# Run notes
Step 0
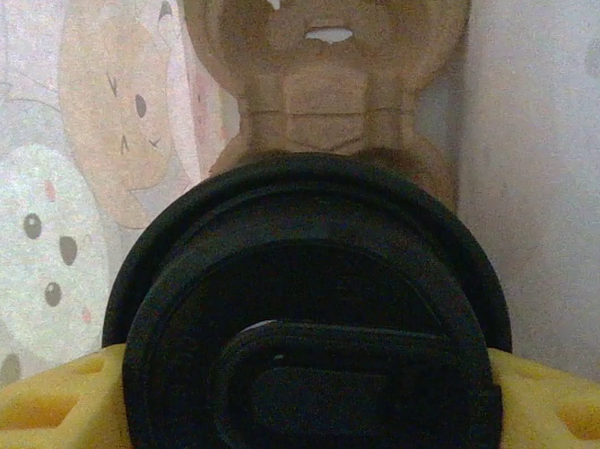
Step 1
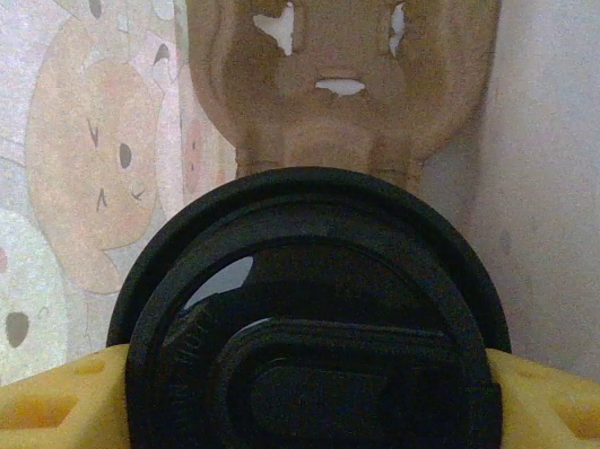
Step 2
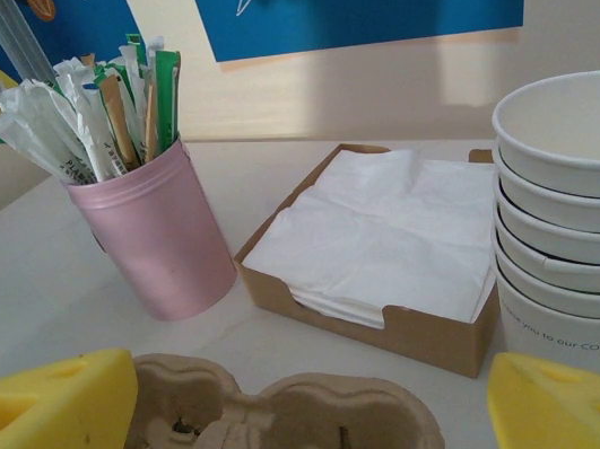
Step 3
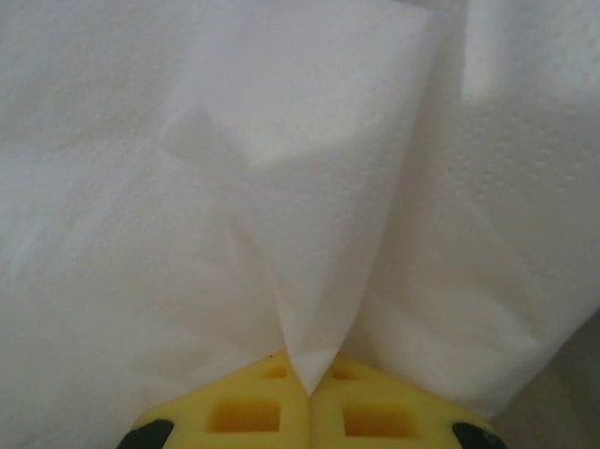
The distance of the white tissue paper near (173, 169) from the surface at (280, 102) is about 1.0 inches.
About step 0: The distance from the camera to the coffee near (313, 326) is 3.0 inches.
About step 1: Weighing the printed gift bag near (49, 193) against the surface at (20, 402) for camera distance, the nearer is the surface at (20, 402).
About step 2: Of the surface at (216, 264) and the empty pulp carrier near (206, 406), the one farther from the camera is the surface at (216, 264).
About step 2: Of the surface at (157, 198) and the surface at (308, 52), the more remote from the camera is the surface at (308, 52).
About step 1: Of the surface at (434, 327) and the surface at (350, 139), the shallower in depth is the surface at (434, 327).
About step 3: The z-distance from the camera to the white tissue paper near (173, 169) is 3.1 inches.
